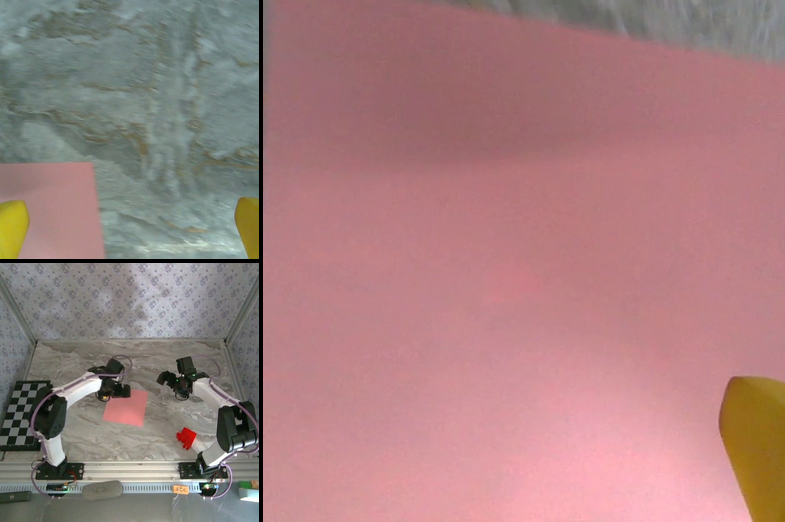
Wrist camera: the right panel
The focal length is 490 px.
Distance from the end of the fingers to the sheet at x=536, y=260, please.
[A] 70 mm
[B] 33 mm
[A]
